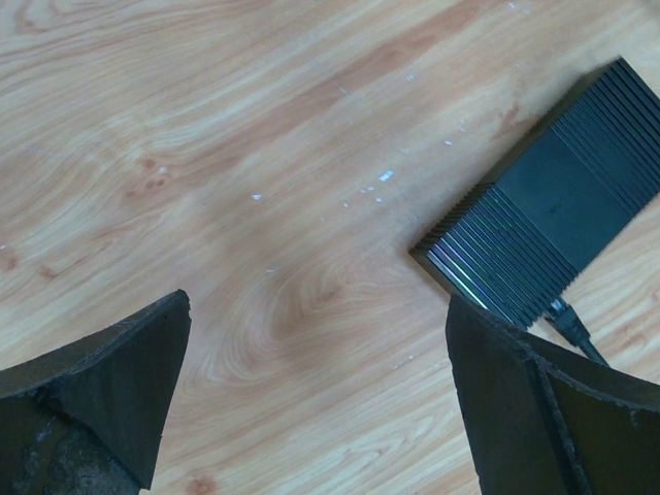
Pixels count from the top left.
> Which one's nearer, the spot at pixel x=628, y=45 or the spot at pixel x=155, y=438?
spot at pixel x=155, y=438
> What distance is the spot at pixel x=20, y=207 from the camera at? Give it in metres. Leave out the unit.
0.226
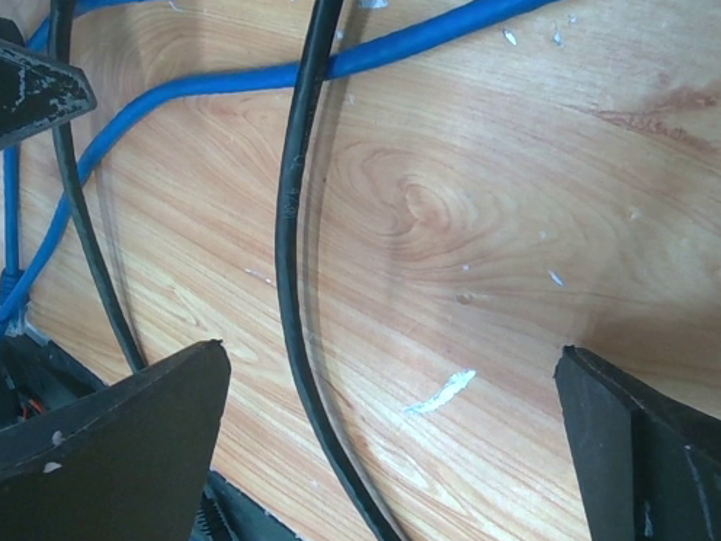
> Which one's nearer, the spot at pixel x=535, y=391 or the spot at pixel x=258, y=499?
spot at pixel x=535, y=391
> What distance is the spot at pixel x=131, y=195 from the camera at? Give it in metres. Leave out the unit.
0.258
